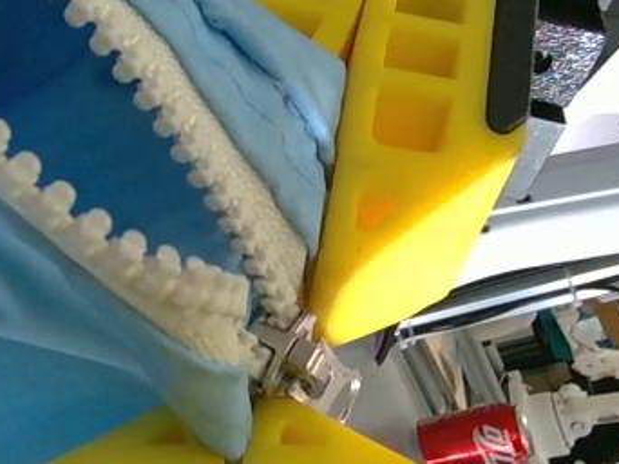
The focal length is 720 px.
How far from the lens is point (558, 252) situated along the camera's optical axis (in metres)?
0.410

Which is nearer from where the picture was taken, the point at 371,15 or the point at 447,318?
the point at 371,15

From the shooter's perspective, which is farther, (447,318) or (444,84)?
(447,318)

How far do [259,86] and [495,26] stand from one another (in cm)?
4.5

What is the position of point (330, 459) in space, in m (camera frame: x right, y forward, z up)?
(0.002, 0.078, -0.024)

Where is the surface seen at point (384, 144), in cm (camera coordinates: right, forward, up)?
(1.0, 10.3, 1.3)

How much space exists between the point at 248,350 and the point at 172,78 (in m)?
0.030

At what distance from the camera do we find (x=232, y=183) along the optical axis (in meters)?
0.077

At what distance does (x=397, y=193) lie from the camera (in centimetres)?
9.6

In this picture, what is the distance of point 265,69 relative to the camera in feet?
0.281

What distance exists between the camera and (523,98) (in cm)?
10.4

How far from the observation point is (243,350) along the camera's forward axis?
76 mm

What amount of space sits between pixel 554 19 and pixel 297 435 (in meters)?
0.107

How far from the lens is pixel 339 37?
0.343 feet

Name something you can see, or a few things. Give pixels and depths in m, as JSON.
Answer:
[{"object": "teeth", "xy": [104, 38], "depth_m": 0.066}, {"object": "slider", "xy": [297, 368], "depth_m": 0.088}]

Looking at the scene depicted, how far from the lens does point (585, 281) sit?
692mm

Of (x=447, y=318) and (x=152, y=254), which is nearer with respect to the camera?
(x=152, y=254)
